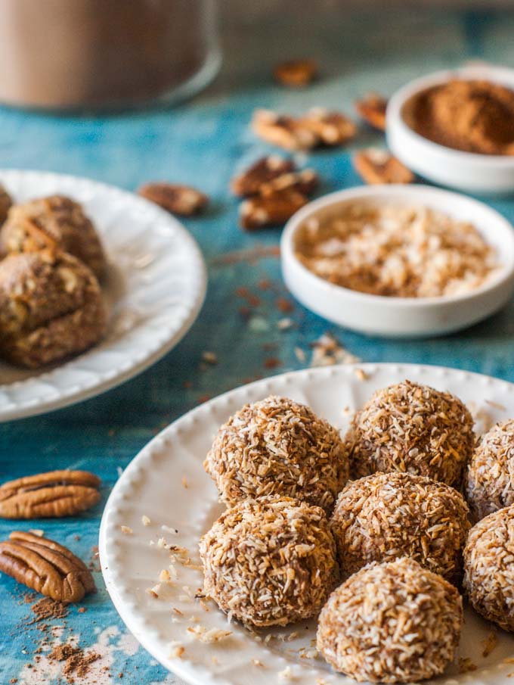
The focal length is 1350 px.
**Question:** What's the as-the-crow-flies distance from the toasted coconut truffle seen at (391, 623) to the pecan piece seen at (174, 197) in m?
**Answer:** 0.275

**Question:** How far into the scene is point (41, 404), counting from the camera in m?
**Answer:** 0.414

**Question:** Depth reading at the pecan piece seen at (174, 197) in m?
**Answer:** 0.561

**Question:** Which of point (397, 430) and point (428, 141) is at the greater distance from the camera?
**Answer:** point (428, 141)

**Question:** Let me know the depth of the toasted coconut truffle seen at (391, 623). (in m)
**Answer:** 0.327

**Question:** What depth would a depth sensor at the camera report for point (283, 551) in m?
**Answer:** 0.343

**Question:** distance point (283, 551) and point (41, 404)
(in m)
**Answer:** 0.107

